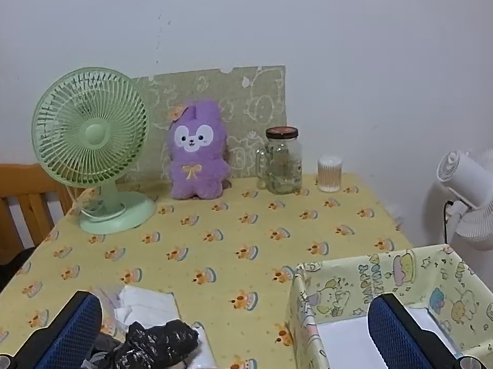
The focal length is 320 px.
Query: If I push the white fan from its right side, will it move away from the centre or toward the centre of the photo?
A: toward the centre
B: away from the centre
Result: A
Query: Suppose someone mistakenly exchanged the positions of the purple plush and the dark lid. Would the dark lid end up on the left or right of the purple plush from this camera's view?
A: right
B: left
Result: B
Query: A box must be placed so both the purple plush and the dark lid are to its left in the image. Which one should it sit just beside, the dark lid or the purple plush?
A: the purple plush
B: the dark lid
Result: B
